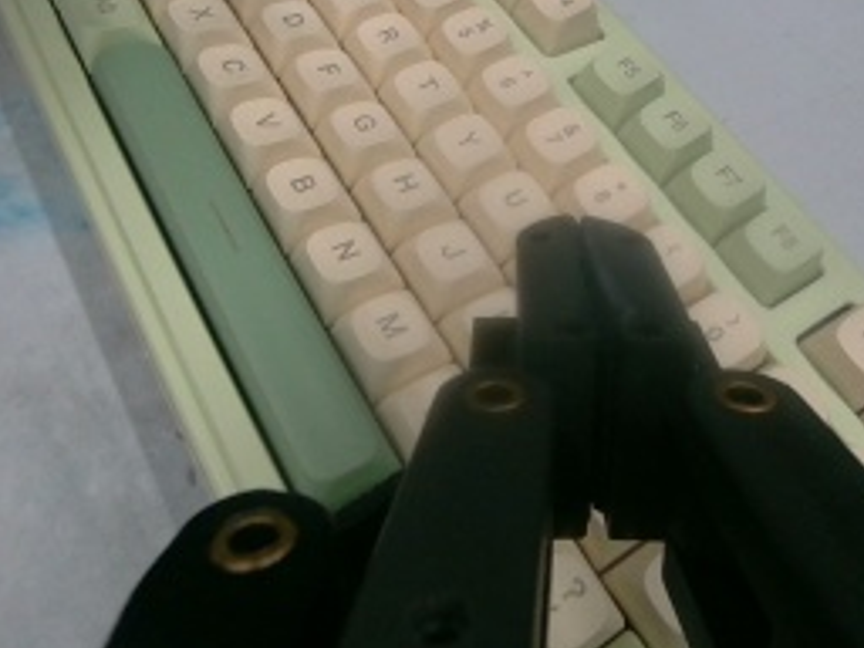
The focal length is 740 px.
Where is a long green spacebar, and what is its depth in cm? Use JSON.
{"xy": [329, 443], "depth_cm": 12.6}
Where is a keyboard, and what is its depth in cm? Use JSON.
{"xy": [349, 86], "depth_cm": 17.0}
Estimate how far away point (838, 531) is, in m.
0.06
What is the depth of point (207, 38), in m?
0.17
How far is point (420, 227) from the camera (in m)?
0.15
